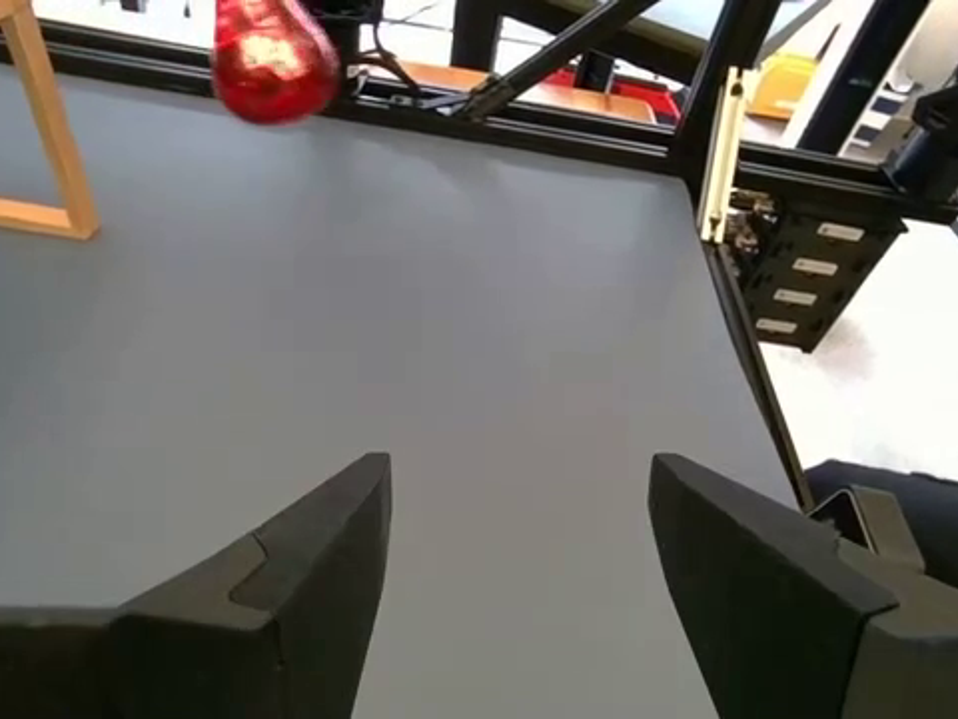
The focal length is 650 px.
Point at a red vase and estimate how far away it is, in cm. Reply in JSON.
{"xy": [278, 80], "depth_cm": 33.4}
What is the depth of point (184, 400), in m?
0.37
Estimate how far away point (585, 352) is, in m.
0.45
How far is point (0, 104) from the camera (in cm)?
55.5
